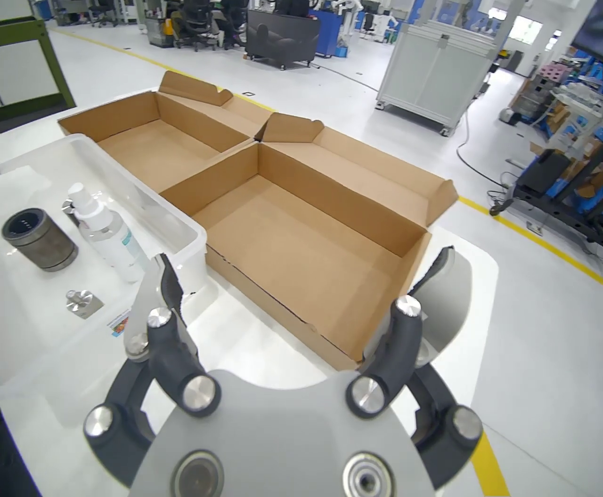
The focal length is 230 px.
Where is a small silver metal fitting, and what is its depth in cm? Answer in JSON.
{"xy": [84, 303], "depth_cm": 22.7}
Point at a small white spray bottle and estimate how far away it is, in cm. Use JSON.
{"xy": [106, 230], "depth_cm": 22.2}
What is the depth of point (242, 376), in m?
0.234
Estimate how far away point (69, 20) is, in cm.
369.0
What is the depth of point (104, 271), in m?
0.293
